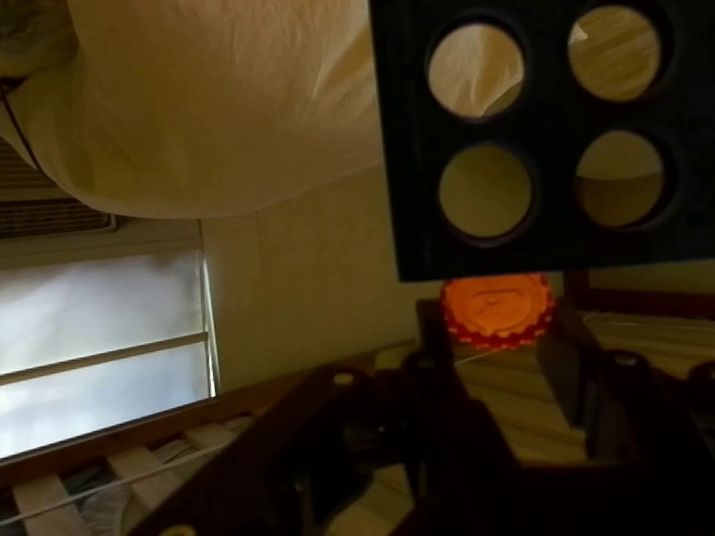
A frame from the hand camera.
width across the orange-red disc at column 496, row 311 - 2.0 centimeters.
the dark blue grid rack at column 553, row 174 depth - 14.4 centimeters.
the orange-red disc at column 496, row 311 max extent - 3.1 centimeters.
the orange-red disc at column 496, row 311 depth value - 15.2 centimeters.
